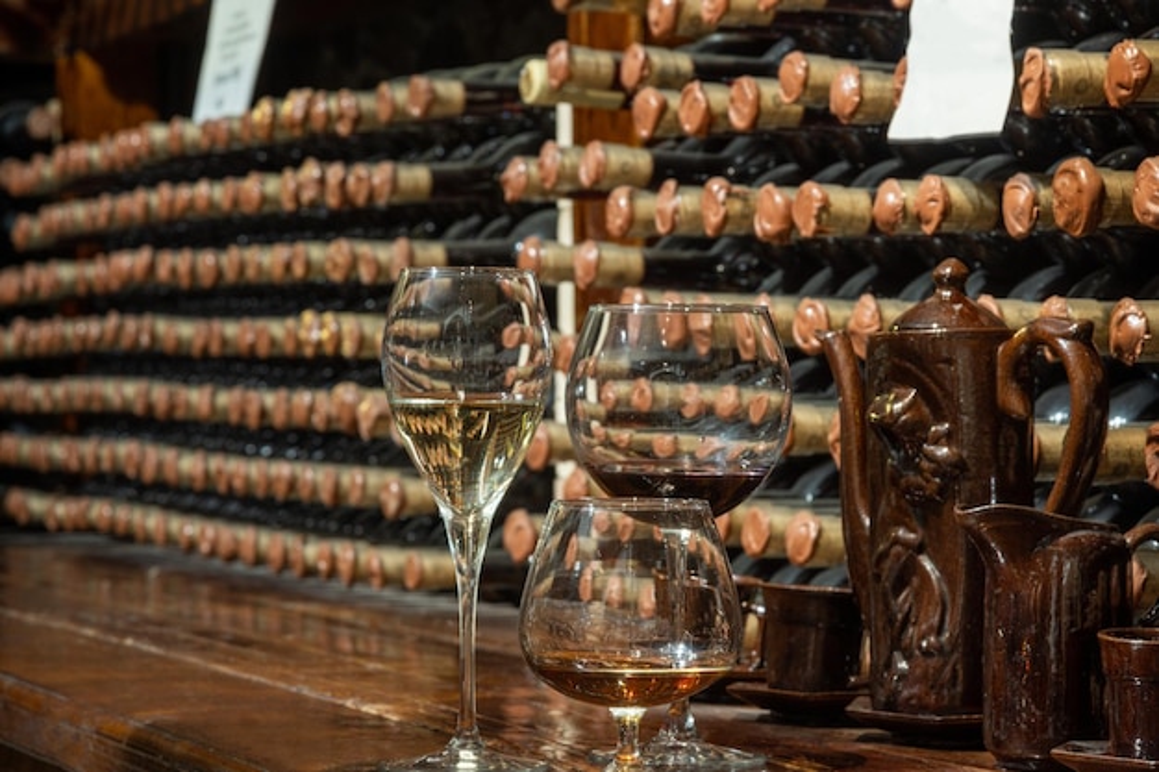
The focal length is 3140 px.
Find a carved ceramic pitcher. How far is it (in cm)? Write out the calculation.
Pixel: (945, 471)
Opposite edges: (897, 711), (963, 267)
Size in pixels = sqrt((963 - 897)^2 + (711 - 267)^2) = 449 px
Real size: about 24.0 cm
Distance = focal length * real size / size in pixels = 3140 * 24.0 / 449 = 167.8 cm
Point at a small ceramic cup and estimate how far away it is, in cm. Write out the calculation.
Pixel: (811, 637)
Opposite edges: (802, 585), (819, 691)
Size in pixels = sqrt((819 - 802)^2 + (691 - 585)^2) = 107 px
Real size: about 6.0 cm
Distance = focal length * real size / size in pixels = 3140 * 6.0 / 107 = 176.1 cm
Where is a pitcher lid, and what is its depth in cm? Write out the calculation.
Pixel: (948, 304)
Opposite edges: (889, 328), (985, 308)
Size in pixels = sqrt((985 - 889)^2 + (328 - 308)^2) = 98 px
Real size: about 5.3 cm
Distance = focal length * real size / size in pixels = 3140 * 5.3 / 98 = 169.8 cm
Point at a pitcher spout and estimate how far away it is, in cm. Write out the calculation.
Pixel: (852, 458)
Opposite edges: (841, 332), (863, 610)
Size in pixels = sqrt((863 - 841)^2 + (610 - 332)^2) = 279 px
Real size: about 15.6 cm
Distance = focal length * real size / size in pixels = 3140 * 15.6 / 279 = 175.6 cm
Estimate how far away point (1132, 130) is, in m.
1.864
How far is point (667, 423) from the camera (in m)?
1.658
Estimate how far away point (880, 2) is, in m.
2.109
